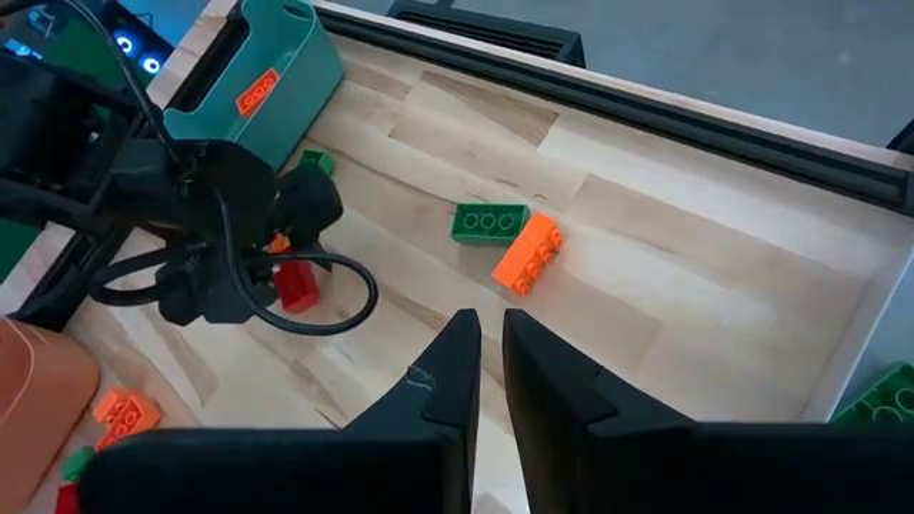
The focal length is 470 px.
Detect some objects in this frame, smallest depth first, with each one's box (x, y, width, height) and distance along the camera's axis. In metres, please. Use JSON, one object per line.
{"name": "orange toy brick", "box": [491, 213, 72, 83], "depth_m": 0.365}
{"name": "green toy brick", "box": [451, 203, 79, 43], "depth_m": 0.407}
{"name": "green toy brick", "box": [61, 447, 35, 36], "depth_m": 0.473}
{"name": "orange toy brick", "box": [93, 388, 68, 62], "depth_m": 0.480}
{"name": "pink plastic bin", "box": [0, 320, 100, 194], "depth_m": 0.486}
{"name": "teal plastic bin", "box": [164, 0, 180, 171], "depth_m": 0.590}

